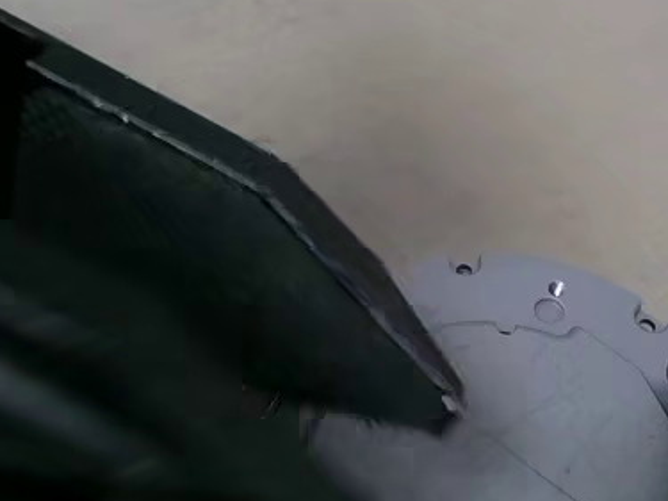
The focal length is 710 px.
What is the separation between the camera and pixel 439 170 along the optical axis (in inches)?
5.82

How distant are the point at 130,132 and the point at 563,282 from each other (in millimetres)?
69

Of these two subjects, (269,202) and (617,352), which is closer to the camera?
(269,202)

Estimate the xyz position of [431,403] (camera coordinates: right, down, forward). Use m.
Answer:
(0.012, 0.019, 0.084)

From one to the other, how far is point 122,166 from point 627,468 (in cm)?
6.9

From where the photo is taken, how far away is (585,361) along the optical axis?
3.77 inches

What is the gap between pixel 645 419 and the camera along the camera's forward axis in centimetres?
8.9

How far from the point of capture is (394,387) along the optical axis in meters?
0.082

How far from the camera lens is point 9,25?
6.9 cm

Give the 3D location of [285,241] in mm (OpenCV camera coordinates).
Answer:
(-4, -1, 67)

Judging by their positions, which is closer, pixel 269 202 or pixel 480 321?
pixel 269 202

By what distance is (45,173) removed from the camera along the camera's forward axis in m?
0.071

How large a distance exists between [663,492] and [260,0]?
15.6cm

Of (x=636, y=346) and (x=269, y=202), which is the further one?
(x=636, y=346)

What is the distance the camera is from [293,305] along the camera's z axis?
7.2cm

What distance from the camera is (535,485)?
0.274 feet

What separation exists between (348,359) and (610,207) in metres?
0.085
